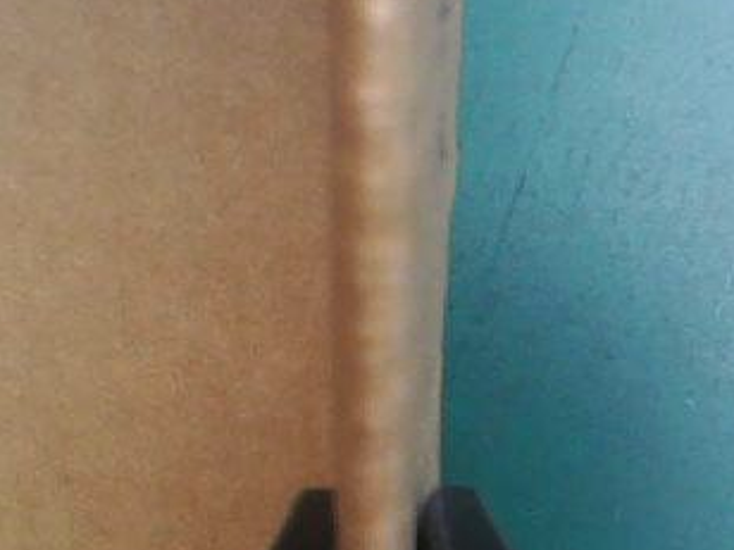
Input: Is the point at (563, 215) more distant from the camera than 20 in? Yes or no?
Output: No.
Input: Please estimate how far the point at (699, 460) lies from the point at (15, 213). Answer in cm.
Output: Approx. 25.0 cm.
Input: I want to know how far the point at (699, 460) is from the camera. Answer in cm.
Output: Approx. 36.1 cm.
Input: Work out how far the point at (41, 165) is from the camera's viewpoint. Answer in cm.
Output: Approx. 17.3 cm.
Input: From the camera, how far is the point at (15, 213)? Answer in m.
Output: Approx. 0.175 m.
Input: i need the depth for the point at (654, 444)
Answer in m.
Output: Approx. 0.365 m.
